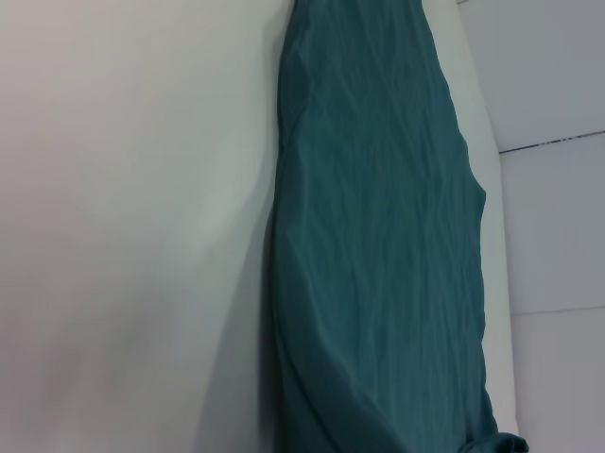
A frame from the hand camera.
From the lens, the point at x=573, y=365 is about 93 centimetres away.
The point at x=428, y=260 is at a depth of 53 centimetres.
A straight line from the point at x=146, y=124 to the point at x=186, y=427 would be 11 centimetres long.
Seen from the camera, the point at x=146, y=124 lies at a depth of 20 centimetres.
